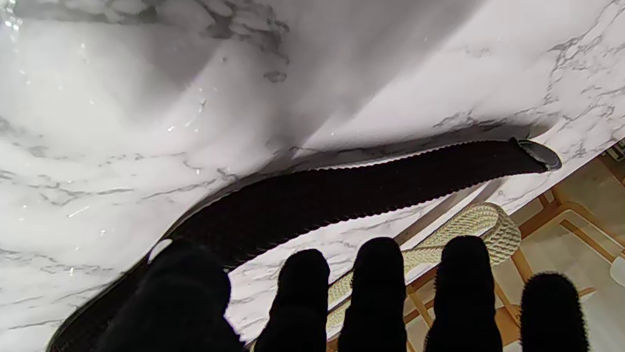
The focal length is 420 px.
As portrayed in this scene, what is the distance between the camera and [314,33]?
13.9cm

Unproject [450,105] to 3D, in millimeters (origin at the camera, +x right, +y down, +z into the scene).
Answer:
(70, -35, 208)

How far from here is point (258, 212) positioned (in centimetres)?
17.9

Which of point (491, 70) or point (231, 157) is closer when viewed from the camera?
point (231, 157)

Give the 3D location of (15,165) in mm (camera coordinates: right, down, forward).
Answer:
(-86, -2, 135)

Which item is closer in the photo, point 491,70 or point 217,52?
point 217,52

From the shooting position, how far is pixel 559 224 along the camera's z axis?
60.9cm

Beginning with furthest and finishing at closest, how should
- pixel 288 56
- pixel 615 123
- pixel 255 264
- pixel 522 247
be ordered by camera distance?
pixel 522 247 > pixel 615 123 > pixel 255 264 > pixel 288 56

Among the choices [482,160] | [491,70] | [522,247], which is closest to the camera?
[491,70]

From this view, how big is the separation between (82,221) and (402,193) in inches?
5.40

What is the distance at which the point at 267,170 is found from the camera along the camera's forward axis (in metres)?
0.183

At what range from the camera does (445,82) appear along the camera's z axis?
0.624ft

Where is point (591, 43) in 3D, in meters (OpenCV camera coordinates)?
(0.151, -0.072, 0.216)

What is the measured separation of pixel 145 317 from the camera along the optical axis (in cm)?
6.9

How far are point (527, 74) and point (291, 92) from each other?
13.8cm

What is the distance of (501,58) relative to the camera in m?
0.194

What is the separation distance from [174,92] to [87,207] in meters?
0.060

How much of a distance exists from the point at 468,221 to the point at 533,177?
0.302ft

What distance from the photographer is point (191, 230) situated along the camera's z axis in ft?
0.594

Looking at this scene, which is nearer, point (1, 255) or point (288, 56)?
point (288, 56)

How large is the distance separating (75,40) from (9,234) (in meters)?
0.084

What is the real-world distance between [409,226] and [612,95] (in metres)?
0.180

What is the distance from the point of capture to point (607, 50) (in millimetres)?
230
